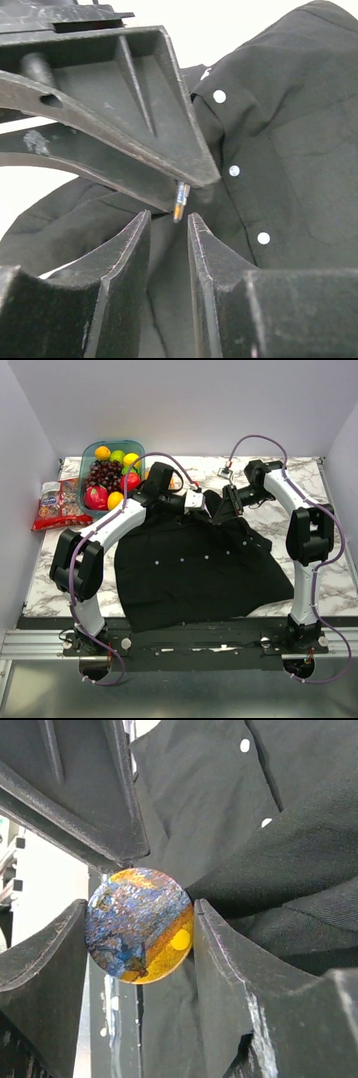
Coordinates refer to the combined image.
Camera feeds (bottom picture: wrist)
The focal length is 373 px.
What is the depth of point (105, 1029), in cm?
49.2
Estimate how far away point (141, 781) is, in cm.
50.8
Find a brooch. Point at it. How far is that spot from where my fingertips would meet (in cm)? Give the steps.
Where the fingertips would meet: at (141, 909), depth: about 14.9 cm
Brooch: at (138, 926), depth: about 13.6 cm
Ahead = object depth - fingertip depth = 13.6 - 14.9 = -1.3 cm
Right of the fingertips: about -0.1 cm
Down from the fingertips: about 0.5 cm
Total distance = sqrt(ahead^2 + right^2 + down^2) = sqrt((-1.3)^2 + (-0.1)^2 + 0.5^2) = 1.4 cm
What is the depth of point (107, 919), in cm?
13.6
